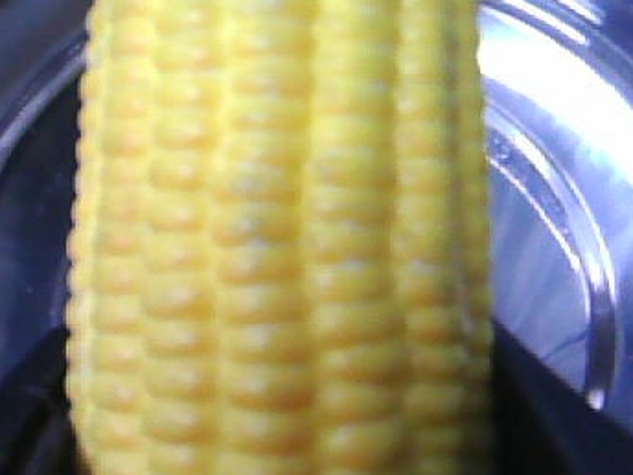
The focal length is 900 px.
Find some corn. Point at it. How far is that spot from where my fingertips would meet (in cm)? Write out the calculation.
Where the fingertips would meet: at (278, 389), depth ≈ 11.7 cm
Corn: at (278, 179), depth ≈ 8.6 cm
Forward = object depth - fingertip depth = 8.6 - 11.7 = -3.1 cm
Right of the fingertips ≈ -0.1 cm
Down from the fingertips ≈ -2.8 cm
Total distance = √(forward² + right² + down²) = √((-3.1)² + (-0.1)² + (-2.8)²) = 4.2 cm
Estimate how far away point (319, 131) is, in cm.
8.7
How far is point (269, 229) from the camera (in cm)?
8.5
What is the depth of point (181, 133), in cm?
8.8
